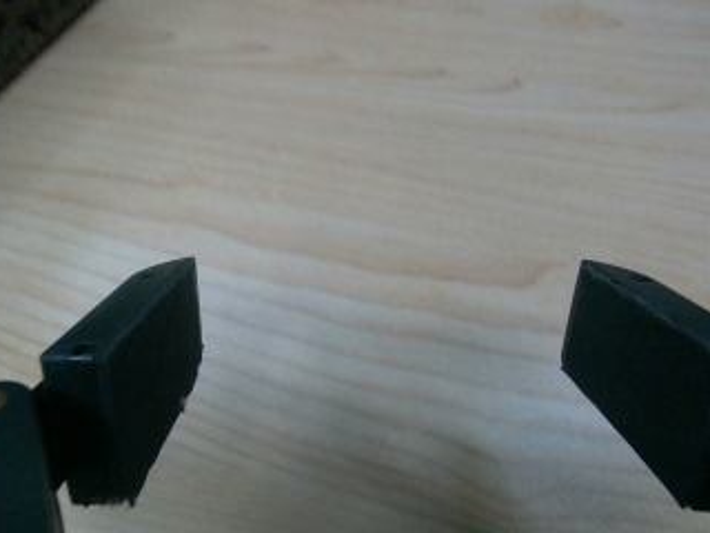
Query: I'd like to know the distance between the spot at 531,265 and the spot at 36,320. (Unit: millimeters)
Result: 155 mm.
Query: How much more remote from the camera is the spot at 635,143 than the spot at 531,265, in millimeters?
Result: 34 mm.
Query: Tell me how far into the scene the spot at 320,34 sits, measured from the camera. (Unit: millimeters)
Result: 236 mm.
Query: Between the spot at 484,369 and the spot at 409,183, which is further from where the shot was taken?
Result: The spot at 409,183.
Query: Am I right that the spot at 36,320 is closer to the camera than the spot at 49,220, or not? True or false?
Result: True.
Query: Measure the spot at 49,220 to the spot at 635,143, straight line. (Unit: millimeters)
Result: 220 mm.
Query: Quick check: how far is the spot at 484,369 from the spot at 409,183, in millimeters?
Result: 74 mm.
